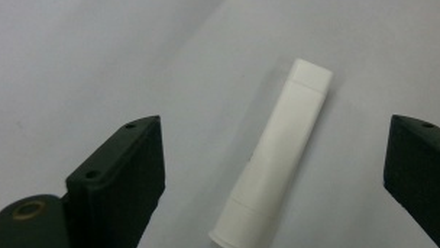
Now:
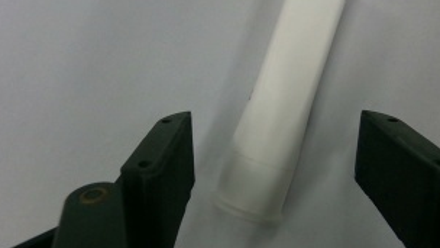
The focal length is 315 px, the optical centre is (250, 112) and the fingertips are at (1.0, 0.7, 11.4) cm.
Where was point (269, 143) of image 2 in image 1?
[261, 196]
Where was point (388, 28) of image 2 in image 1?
[358, 119]
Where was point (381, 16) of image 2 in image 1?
[353, 110]
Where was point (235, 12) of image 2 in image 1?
[243, 93]
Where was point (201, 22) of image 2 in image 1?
[216, 97]
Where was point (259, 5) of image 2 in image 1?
[262, 90]
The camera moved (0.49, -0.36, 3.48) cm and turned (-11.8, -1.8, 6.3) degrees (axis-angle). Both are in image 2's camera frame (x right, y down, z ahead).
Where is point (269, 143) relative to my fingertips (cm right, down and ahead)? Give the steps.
Same point in image 1: (261, 196)
Lens distortion: small
Corrected for the turn = (261, 196) rotated by (11.8, 1.8, -6.3) degrees = (276, 127)
Shift in y = 127 - 143 = -16 px
Pixels from centre = 127 - 112 = 15 px
Depth = (focal length · move down - pixels from centre · move ahead) / shift = (315 · (-0.36) - 15 · 3.48) / (-16) = (-113.4 - 52.2) / (-16) = -165.6 / (-16) = 10.3 cm
Right of the camera = (x - centre x) · depth / focal length = (269 - 250) · 10.3 / 315 = 0.6 cm
Down from the camera = (y - centre y) · depth / focal length = (143 - 112) · 10.3 / 315 = 1.0 cm
Offset = (right, down, depth) - fingertips = (0.6, 1.0, 10.3) - (1.0, 0.7, 11.4) = (-0.4, 0.3, -1.1) cm
Between the fingers? yes
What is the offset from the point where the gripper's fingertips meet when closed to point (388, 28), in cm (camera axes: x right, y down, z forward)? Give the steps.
Same point in image 1: (358, 119)
Lens distortion: small
Corrected for the turn = (358, 119) rotated by (11.8, 1.8, -6.3) degrees = (368, 40)
Shift in x = 368 - 388 = -20 px
Pixels from centre = 368 - 250 = 118 px
Depth = (focal length · move right - pixels from centre · move ahead) / shift = (315 · 0.49 - 118 · 3.48) / (-20) = (154.35 - 410.64) / (-20) = -256.29 / (-20) = 12.8 cm
Right of the camera = (x - centre x) · depth / focal length = (388 - 250) · 12.8 / 315 = 5.6 cm
Down from the camera = (y - centre y) · depth / focal length = (28 - 112) · 12.8 / 315 = -3.4 cm
Offset = (right, down, depth) - fingertips = (5.6, -3.4, 12.8) - (1.0, 0.7, 11.4) = (4.6, -4.1, 1.4) cm
Between the fingers? no
